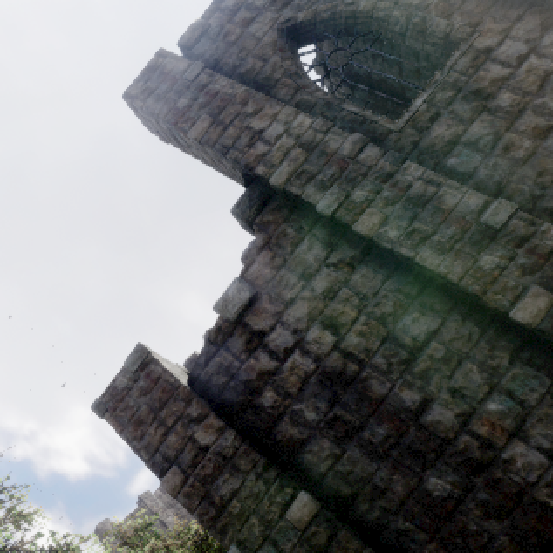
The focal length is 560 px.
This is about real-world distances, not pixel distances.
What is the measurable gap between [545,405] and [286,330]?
3385mm

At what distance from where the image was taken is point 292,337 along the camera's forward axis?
28.4 feet

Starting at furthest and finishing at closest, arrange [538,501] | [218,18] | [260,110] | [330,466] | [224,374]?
1. [218,18]
2. [260,110]
3. [224,374]
4. [330,466]
5. [538,501]

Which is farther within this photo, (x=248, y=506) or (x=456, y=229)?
(x=456, y=229)

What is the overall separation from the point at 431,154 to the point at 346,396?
3.93 meters

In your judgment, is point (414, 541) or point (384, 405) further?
point (384, 405)

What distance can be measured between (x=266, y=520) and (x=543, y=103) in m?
7.15

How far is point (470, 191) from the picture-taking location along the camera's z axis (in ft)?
27.6

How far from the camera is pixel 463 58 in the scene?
31.4ft

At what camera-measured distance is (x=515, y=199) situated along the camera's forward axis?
28.1 ft

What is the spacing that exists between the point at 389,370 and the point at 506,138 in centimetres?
383

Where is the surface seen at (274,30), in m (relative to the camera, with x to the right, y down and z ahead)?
(-0.09, -4.71, 10.83)

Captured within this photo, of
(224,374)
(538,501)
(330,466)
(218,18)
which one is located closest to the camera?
(538,501)

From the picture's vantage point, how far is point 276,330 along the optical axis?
876 cm

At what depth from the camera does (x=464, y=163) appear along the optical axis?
8929mm

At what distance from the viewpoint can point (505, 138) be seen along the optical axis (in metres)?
8.92

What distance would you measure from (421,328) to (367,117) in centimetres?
364

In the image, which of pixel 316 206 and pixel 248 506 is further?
pixel 316 206

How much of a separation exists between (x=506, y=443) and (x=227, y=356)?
387 centimetres

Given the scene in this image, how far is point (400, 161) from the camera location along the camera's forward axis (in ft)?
28.8

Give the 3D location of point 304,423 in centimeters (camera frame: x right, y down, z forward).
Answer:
(35, 210, 820)

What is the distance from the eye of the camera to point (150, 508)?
5095 centimetres

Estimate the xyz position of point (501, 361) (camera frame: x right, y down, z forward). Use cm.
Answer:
(283, 111, 792)
